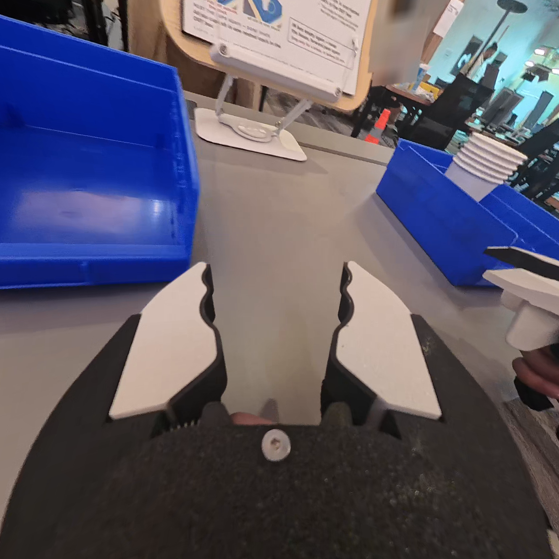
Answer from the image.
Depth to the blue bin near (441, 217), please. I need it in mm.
370 millimetres

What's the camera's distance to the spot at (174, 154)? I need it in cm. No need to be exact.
28 centimetres

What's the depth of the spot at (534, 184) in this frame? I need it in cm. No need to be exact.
202 centimetres

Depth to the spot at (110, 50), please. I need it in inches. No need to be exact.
11 inches

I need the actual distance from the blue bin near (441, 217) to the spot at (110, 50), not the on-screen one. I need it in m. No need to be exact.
0.49 metres

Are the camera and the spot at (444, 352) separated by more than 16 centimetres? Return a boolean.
false

